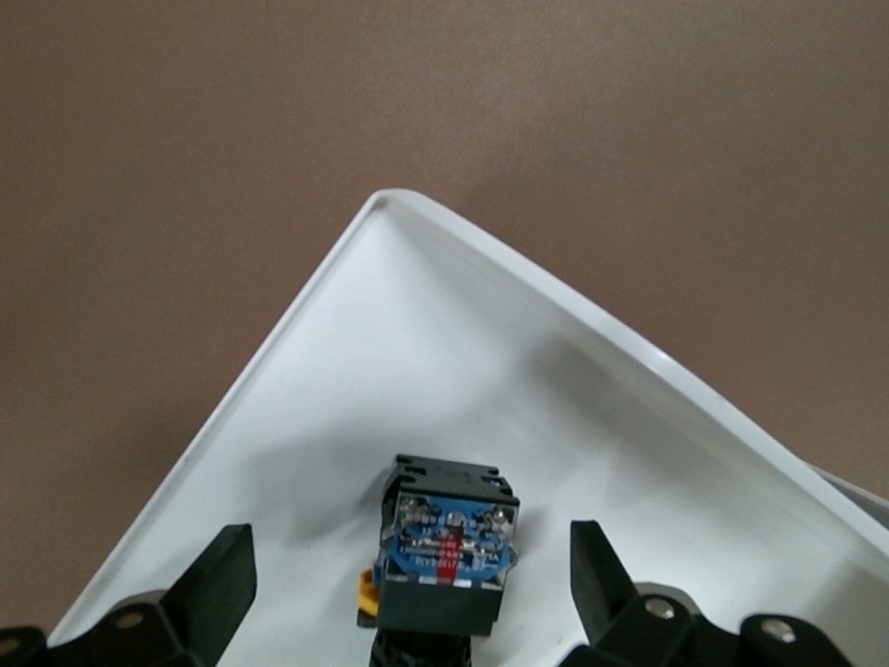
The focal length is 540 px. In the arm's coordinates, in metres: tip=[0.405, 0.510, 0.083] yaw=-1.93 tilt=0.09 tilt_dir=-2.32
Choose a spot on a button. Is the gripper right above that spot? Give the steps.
Button: at (410, 563)
Where the gripper would land: (412, 531)
Offset right in the image: about 0.000 m
Offset up in the image: about 0.004 m
Image right, in the arm's axes = (cos(yaw), sin(yaw)) = (cos(-1.93), sin(-1.93)) = (-0.352, -0.936)
Image up, in the arm's axes = (-sin(yaw), cos(yaw)) = (0.936, -0.352)
Move = offset right * image right + offset up * image up = 0.000 * (-0.352, -0.936) + 0.004 * (0.936, -0.352) = (0.004, -0.001) m
Goal = tip + move = (0.405, 0.510) + (0.004, -0.001) = (0.409, 0.509) m
Length of the move = sqrt(0.004^2 + (-0.001)^2) = 0.004 m
Lined up (within 0.02 m)? 0.004 < 0.02, so yes
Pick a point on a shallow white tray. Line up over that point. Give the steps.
Shallow white tray: at (418, 349)
Where the gripper would land: (412, 531)
Offset right in the image: about 0.004 m
Offset up in the image: about 0.056 m
Image right, in the arm's axes = (cos(yaw), sin(yaw)) = (cos(-1.93), sin(-1.93)) = (-0.352, -0.936)
Image up, in the arm's axes = (-sin(yaw), cos(yaw)) = (0.936, -0.352)
Move = offset right * image right + offset up * image up = 0.004 * (-0.352, -0.936) + 0.056 * (0.936, -0.352) = (0.051, -0.023) m
Goal = tip + move = (0.405, 0.510) + (0.051, -0.023) = (0.456, 0.487) m
Length of the move = sqrt(0.051^2 + (-0.023)^2) = 0.056 m
Lined up to begin with (within 0.02 m)? 0.056 >= 0.02, so no
